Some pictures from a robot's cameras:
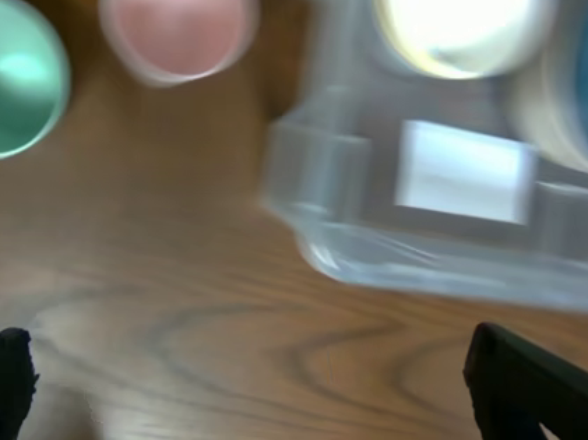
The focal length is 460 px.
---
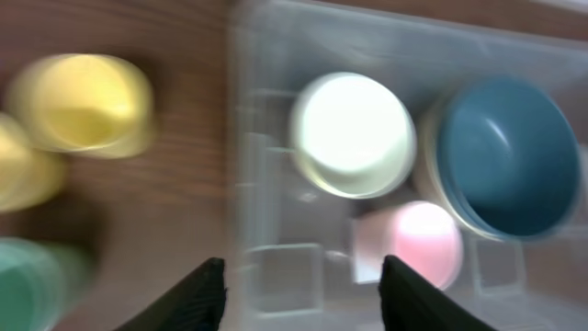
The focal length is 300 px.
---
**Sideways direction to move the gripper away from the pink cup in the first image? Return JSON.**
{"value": "right"}

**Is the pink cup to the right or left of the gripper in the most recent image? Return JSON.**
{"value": "right"}

